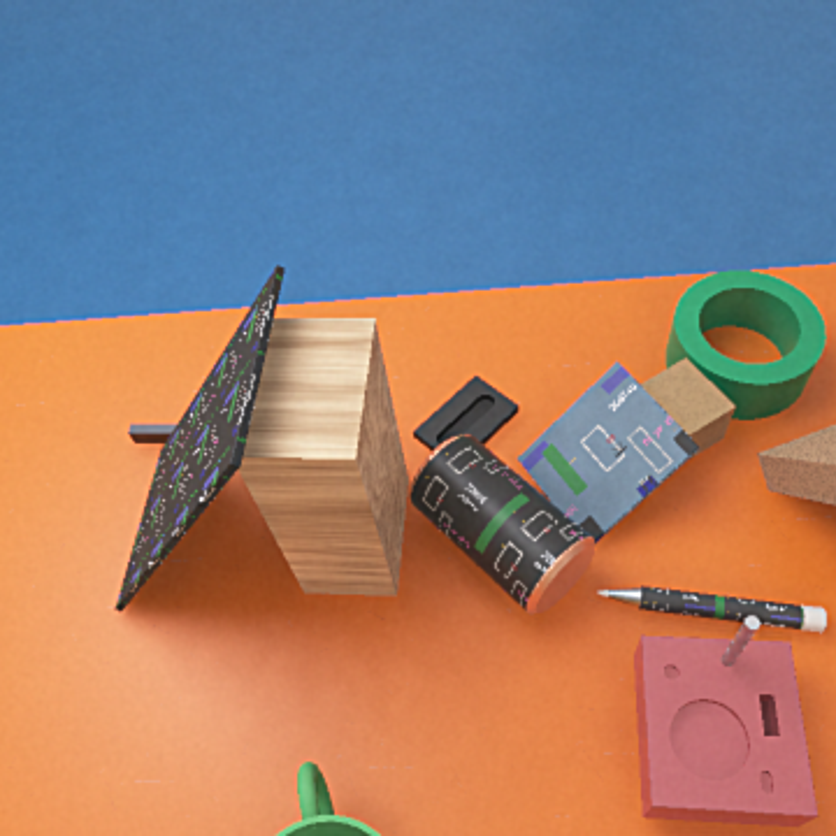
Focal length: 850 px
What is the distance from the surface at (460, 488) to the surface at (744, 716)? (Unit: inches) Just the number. 9
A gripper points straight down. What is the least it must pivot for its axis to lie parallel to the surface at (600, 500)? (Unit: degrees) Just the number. 58
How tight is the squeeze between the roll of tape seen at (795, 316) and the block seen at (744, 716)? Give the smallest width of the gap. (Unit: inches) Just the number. 7
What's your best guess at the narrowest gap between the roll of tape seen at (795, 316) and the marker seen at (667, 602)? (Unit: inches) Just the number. 6
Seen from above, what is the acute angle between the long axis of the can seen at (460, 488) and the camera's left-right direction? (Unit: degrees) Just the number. 48
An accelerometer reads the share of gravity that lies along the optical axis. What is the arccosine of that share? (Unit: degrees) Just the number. 34
